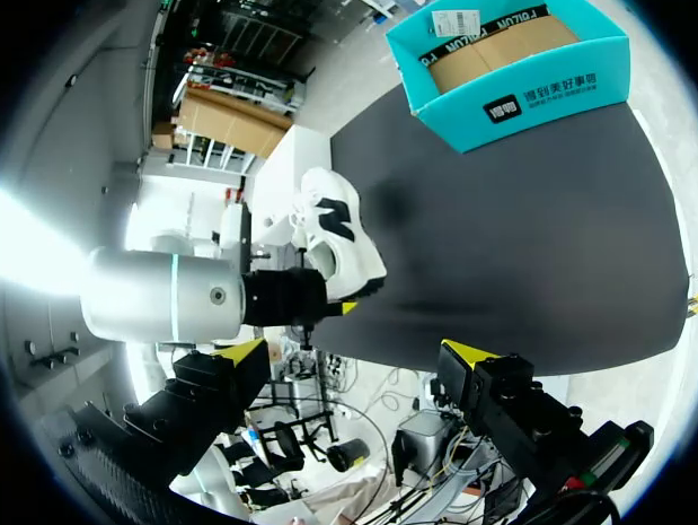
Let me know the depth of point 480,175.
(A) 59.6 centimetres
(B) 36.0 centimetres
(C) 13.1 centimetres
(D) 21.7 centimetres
(B) 36.0 centimetres
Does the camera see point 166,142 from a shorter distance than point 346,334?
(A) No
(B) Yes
(A) No
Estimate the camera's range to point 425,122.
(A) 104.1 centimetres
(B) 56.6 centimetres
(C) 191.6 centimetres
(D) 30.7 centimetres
(D) 30.7 centimetres
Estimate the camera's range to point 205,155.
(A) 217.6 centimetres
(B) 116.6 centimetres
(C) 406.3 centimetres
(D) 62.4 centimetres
(C) 406.3 centimetres
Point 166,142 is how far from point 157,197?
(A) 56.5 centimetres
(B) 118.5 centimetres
(B) 118.5 centimetres
